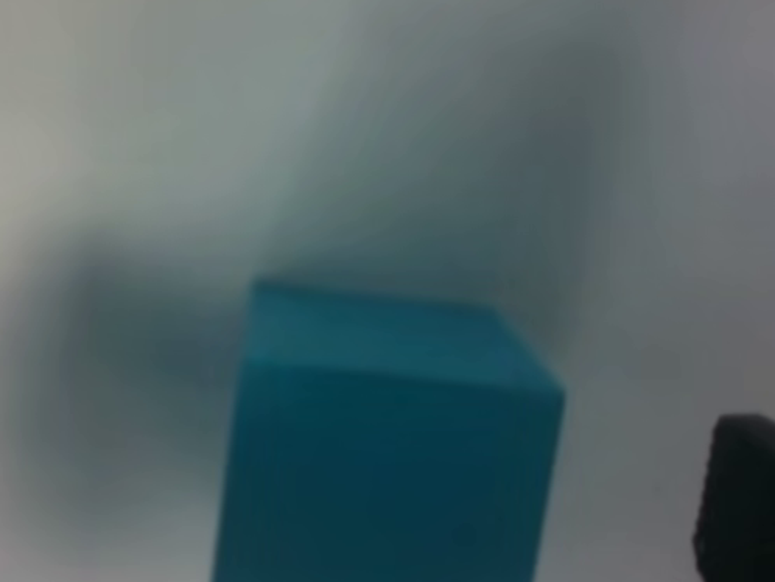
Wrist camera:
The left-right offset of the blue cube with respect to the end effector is 0.5 centimeters right.
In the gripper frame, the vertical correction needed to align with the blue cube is 1.2 centimeters up.
